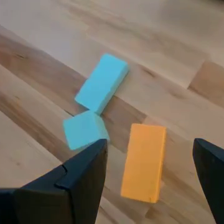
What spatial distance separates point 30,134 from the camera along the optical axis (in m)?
0.237

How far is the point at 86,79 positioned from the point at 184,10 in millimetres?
137

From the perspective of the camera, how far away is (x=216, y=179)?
0.251 feet

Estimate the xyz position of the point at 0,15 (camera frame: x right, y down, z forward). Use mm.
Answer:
(-157, -137, 304)

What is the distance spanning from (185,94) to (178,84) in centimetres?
1.3

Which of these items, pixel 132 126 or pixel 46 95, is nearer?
pixel 132 126

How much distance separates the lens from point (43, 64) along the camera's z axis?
0.848 ft

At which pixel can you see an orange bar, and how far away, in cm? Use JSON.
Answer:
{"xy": [143, 162], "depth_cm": 16.1}

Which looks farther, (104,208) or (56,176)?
(104,208)

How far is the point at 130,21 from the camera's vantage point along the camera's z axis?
9.40 inches

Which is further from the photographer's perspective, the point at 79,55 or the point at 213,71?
the point at 79,55

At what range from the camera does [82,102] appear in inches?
8.34

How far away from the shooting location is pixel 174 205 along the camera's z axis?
0.174m

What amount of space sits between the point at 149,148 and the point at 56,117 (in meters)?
0.117

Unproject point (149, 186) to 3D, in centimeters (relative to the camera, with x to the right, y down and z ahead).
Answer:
(2.9, 5.9, 15.6)

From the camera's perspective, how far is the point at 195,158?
0.098 meters

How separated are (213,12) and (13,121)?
0.854 feet

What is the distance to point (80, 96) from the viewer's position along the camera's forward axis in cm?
21.5
